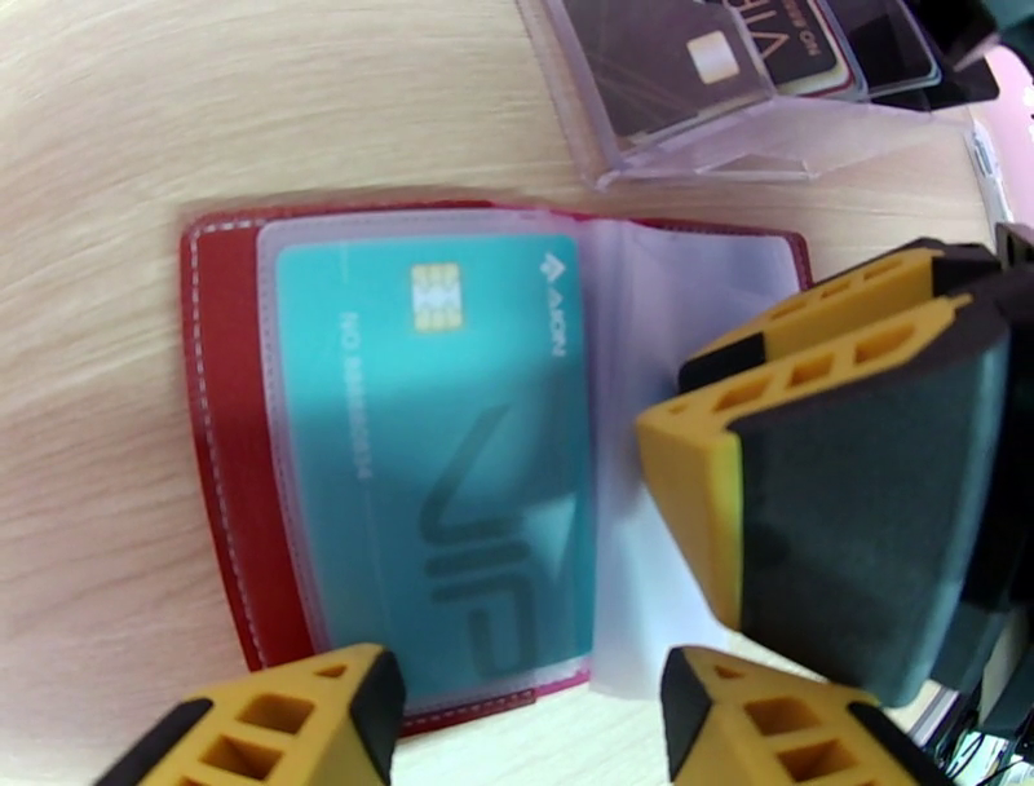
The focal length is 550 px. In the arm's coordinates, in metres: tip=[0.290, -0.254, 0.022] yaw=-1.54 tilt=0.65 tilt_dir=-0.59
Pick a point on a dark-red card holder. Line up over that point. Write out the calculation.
Dark-red card holder: at (226, 428)
Spot straight below the gripper: (510, 648)
Offset right in the picture ~ -0.052 m
Offset up in the picture ~ 0.043 m
Picture right, in the arm's axes = (cos(yaw), sin(yaw)) = (cos(-1.54), sin(-1.54)) = (0.031, -1.000)
Picture up, in the arm's axes = (-sin(yaw), cos(yaw)) = (1.000, 0.031)
Move = offset right * picture right + offset up * picture up = -0.052 * (0.031, -1.000) + 0.043 * (1.000, 0.031) = (0.041, 0.053) m
New position = tip + move = (0.290, -0.254) + (0.041, 0.053) = (0.331, -0.201) m
Length of the move = sqrt(0.041**2 + 0.053**2) = 0.067 m
Lined up to begin with (within 0.02 m)? 0.067 >= 0.02, so no
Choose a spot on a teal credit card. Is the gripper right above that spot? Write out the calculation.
Teal credit card: at (453, 454)
Spot straight below the gripper: (510, 648)
Offset right in the picture ~ -0.013 m
Offset up in the picture ~ 0.039 m
Picture right, in the arm's axes = (cos(yaw), sin(yaw)) = (cos(-1.54), sin(-1.54)) = (0.031, -1.000)
Picture up, in the arm's axes = (-sin(yaw), cos(yaw)) = (1.000, 0.031)
Move = offset right * picture right + offset up * picture up = -0.013 * (0.031, -1.000) + 0.039 * (1.000, 0.031) = (0.039, 0.014) m
New position = tip + move = (0.290, -0.254) + (0.039, 0.014) = (0.329, -0.240) m
Length of the move = sqrt(0.039**2 + 0.014**2) = 0.041 m
Lined up (within 0.02 m)? 0.041 >= 0.02, so no
